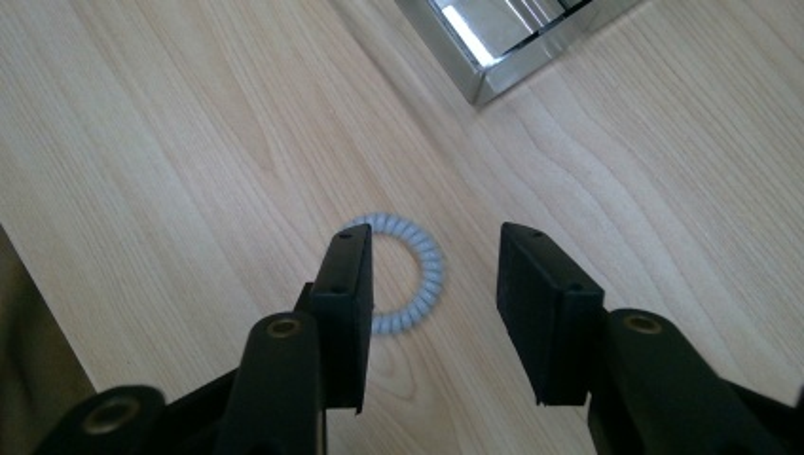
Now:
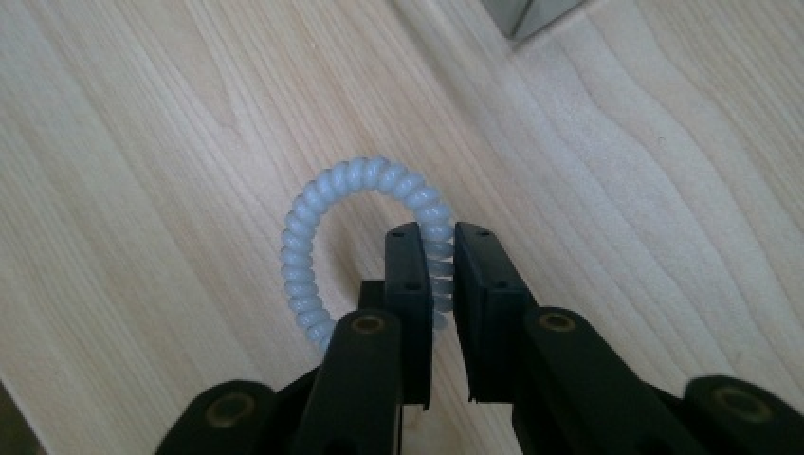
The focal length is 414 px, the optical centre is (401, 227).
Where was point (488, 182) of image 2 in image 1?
[462, 207]
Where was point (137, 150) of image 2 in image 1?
[199, 189]
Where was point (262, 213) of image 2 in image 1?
[293, 233]
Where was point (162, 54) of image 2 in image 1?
[220, 118]
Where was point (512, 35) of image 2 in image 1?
[474, 101]
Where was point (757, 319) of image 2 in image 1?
[670, 305]
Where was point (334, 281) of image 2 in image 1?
hidden
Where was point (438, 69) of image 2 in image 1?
[423, 126]
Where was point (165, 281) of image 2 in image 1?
[217, 288]
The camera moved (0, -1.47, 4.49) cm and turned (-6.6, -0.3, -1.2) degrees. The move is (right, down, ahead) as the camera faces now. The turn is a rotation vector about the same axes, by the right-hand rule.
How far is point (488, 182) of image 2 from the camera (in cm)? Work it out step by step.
Match in image 1: (462, 207)
Lens distortion: small
Corrected for the turn = (462, 207) rotated by (6.6, 0.3, 1.2) degrees = (466, 160)
Disparity in x = 466 - 488 = -22 px
Pixels from centre = 466 - 401 = 65 px
Depth = (focal length * move right - pixels from centre * move ahead) / disparity = (414 * 0 - 65 * 4.49) / (-22) = (0 - 291.85) / (-22) = -291.85 / (-22) = 13.3 cm
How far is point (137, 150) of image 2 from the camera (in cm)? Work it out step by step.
Match in image 1: (199, 189)
Lens distortion: small
Corrected for the turn = (199, 189) rotated by (6.6, 0.3, 1.2) degrees = (199, 136)
Disparity in x = 199 - 137 = 62 px
Pixels from centre = 199 - 401 = -202 px
Depth = (focal length * move right - pixels from centre * move ahead) / disparity = (414 * 0 - (-202) * 4.49) / 62 = (0 - (-906.98)) / 62 = 906.98 / 62 = 14.6 cm
